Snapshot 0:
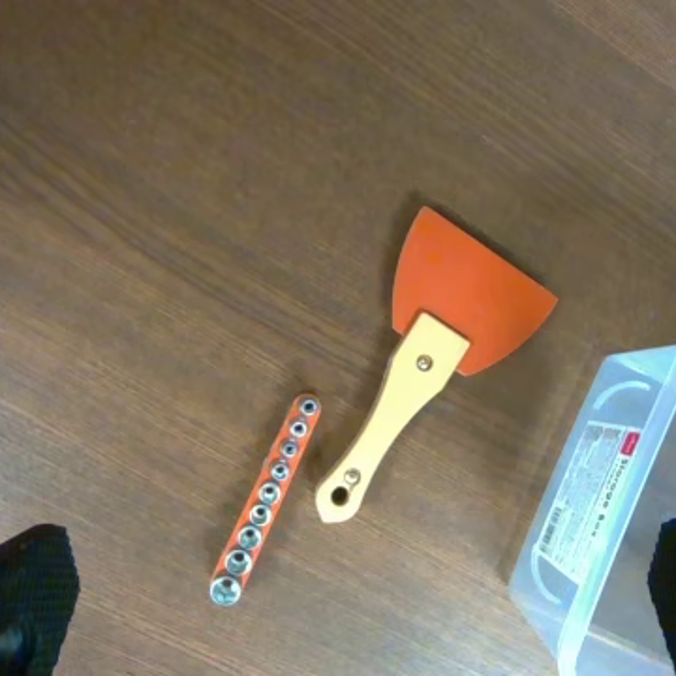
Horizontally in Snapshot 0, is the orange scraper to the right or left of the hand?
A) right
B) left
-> A) right
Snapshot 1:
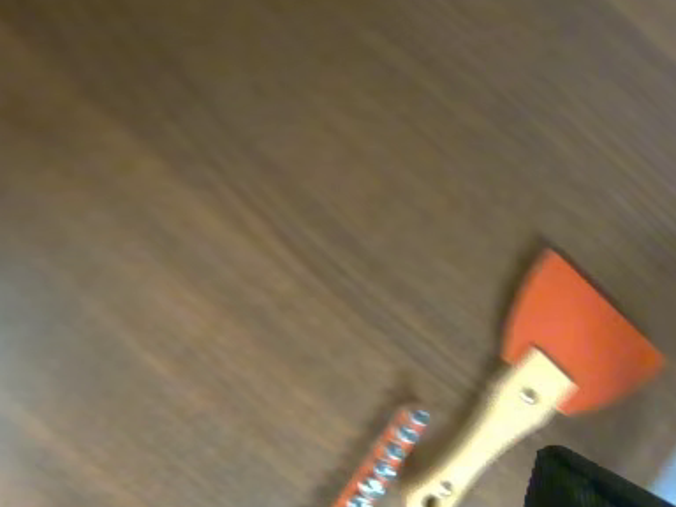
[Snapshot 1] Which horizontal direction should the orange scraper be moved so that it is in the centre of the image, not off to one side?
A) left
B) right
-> A) left
